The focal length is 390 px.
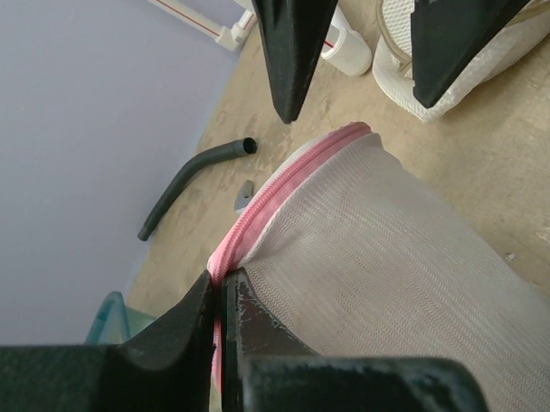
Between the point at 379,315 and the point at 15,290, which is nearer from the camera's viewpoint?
the point at 379,315

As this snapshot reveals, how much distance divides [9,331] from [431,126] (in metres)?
0.86

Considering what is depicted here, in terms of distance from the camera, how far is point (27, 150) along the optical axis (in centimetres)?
65.9

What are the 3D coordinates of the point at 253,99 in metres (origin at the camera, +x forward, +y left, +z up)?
(0.609, 0.034, 0.166)

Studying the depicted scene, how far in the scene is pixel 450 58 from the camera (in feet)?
0.60

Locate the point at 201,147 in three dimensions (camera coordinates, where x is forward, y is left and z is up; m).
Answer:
(0.734, 0.142, 0.111)

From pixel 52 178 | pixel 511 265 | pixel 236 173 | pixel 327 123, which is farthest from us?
pixel 52 178

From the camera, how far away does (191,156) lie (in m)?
0.79

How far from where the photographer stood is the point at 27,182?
2.217ft

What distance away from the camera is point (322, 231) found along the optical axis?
0.15 m

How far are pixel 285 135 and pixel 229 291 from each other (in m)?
0.40

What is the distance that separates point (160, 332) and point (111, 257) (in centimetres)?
77.7

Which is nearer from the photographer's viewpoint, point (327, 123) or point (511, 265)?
point (511, 265)

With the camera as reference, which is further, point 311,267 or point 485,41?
point 485,41

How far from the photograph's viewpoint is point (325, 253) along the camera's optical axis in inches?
5.87

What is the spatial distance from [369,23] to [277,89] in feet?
1.08

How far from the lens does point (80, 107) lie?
2.206ft

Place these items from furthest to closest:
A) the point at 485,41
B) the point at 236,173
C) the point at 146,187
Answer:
the point at 146,187, the point at 236,173, the point at 485,41

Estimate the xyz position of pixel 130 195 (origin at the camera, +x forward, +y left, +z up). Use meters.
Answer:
(0.763, 0.291, 0.021)

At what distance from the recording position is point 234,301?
0.11 metres

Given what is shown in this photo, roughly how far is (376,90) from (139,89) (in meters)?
0.48

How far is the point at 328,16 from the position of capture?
5.16 inches

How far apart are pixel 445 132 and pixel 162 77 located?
1.837ft
